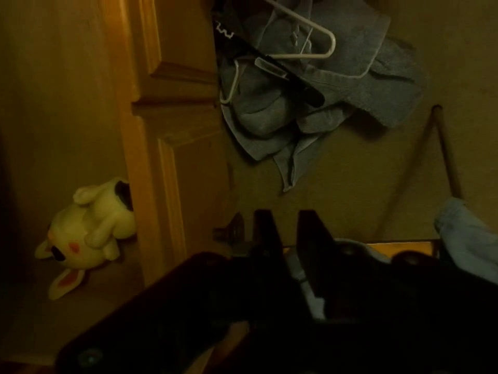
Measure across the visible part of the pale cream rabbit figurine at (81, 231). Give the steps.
Real span ≈ 5.6 cm
Opposite edges: (65, 208), (103, 262)
Apparent span = √((103 - 65)² + (262 - 208)²) = 66 px
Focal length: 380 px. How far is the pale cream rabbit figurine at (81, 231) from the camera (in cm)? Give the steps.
Distance from the camera = focal length × real span / apparent span = 380 × 5.6 / 66 = 32.2 cm
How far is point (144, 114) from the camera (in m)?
0.200
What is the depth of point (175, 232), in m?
0.218
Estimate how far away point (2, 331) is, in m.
0.309
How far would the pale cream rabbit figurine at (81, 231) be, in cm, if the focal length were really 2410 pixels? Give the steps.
Distance from the camera = focal length × real span / apparent span = 2410 × 5.6 / 66 = 204.5 cm
